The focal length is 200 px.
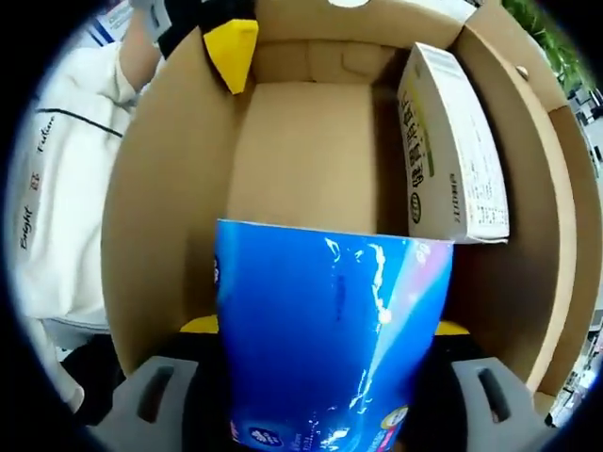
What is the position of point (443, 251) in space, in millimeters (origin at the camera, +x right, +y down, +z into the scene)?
(50, 9, 67)

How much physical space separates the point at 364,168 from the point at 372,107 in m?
0.056

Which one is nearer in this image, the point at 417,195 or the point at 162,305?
the point at 162,305

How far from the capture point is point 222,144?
0.358 ft

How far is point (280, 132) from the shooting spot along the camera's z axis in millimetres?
130

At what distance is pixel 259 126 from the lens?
131mm

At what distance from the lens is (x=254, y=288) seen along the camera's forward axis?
64mm

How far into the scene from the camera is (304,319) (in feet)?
0.202

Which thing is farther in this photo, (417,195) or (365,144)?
(365,144)

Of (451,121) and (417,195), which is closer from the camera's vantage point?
(451,121)

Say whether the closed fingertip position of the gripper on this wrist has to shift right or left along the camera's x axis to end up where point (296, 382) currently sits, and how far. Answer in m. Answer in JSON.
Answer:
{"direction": "left", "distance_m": 0.019}

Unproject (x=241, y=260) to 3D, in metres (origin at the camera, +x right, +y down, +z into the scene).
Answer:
(-0.027, 0.011, 0.066)

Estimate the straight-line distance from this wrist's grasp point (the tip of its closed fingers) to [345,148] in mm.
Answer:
112

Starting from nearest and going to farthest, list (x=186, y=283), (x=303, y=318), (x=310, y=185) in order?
(x=303, y=318) < (x=186, y=283) < (x=310, y=185)

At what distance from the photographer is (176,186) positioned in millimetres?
74

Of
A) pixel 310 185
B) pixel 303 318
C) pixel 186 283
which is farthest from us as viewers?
pixel 310 185

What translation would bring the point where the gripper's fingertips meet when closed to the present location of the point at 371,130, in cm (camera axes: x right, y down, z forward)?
(2.8, -12.8, 0.2)

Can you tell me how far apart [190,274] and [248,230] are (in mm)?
54

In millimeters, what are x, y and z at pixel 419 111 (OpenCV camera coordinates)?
(59, -68, 88)

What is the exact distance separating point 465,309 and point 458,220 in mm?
58

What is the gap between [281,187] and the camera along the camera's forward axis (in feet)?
0.413

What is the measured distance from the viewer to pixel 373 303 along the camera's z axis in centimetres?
6.2

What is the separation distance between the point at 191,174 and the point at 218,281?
57mm

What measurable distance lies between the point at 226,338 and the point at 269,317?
23 millimetres

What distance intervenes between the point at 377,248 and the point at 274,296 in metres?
0.038

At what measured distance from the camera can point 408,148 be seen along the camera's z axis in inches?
4.52
